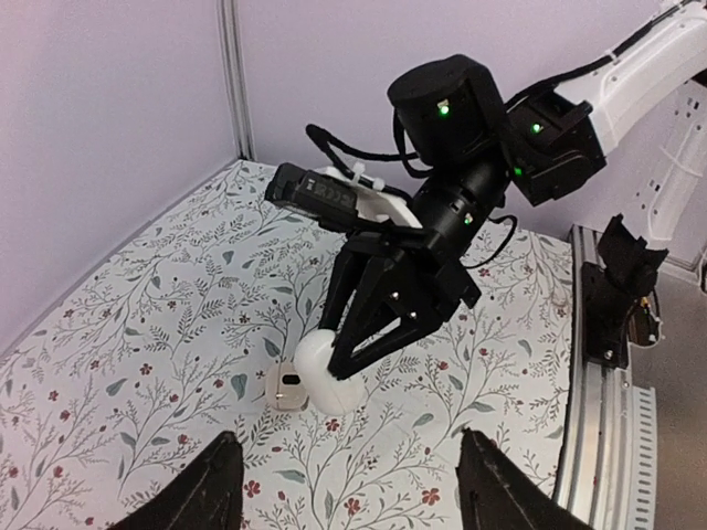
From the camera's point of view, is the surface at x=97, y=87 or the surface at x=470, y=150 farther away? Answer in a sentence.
Out of the surface at x=470, y=150 and the surface at x=97, y=87, the one further from the camera is the surface at x=97, y=87.
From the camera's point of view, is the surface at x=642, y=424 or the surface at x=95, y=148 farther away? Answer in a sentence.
Out of the surface at x=95, y=148 and the surface at x=642, y=424, the one further from the camera is the surface at x=95, y=148.
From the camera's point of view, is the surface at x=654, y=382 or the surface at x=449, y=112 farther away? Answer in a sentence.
Out of the surface at x=449, y=112 and the surface at x=654, y=382, the one further from the camera is the surface at x=654, y=382.
